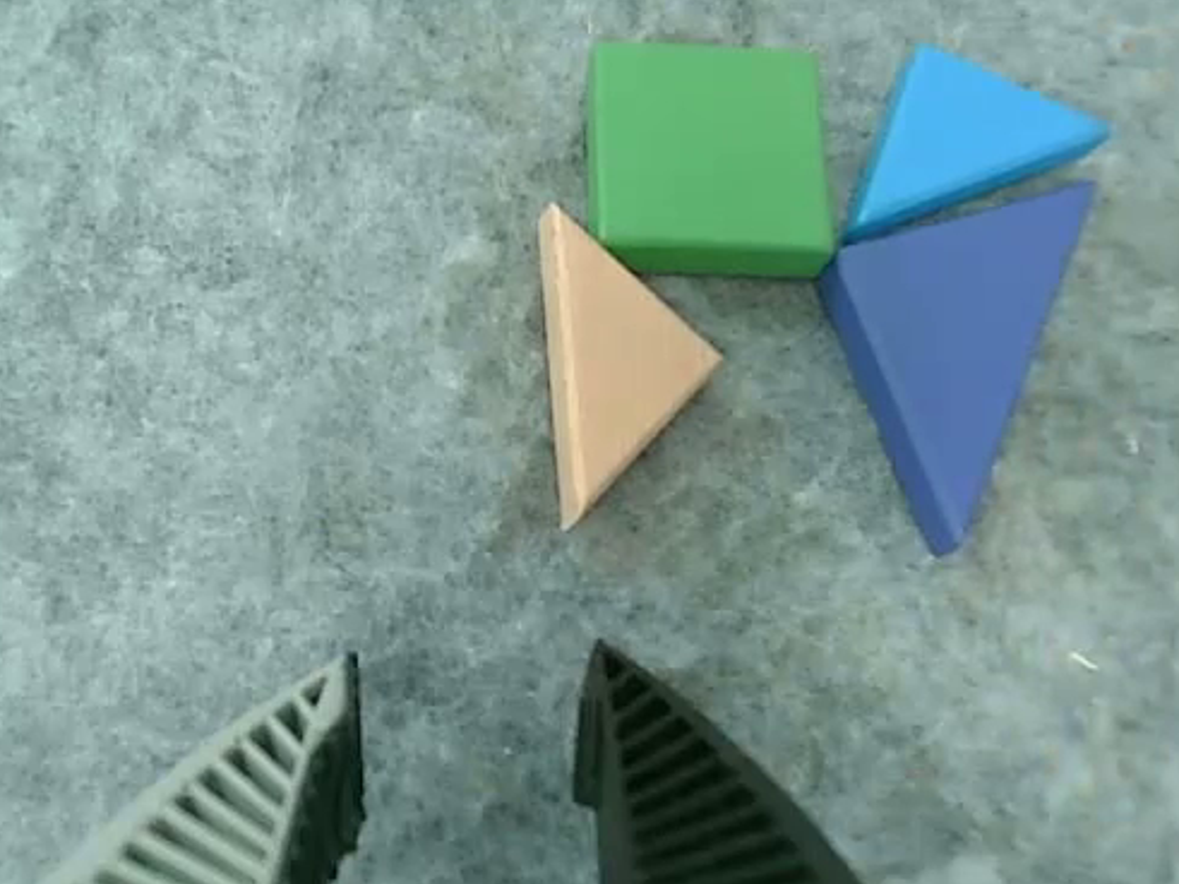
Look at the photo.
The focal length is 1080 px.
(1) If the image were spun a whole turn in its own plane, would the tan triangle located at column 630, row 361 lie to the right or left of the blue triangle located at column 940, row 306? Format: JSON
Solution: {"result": "left"}
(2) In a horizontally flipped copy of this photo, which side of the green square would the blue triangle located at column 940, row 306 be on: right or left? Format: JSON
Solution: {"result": "left"}
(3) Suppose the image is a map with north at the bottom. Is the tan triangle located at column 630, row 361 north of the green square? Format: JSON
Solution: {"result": "yes"}
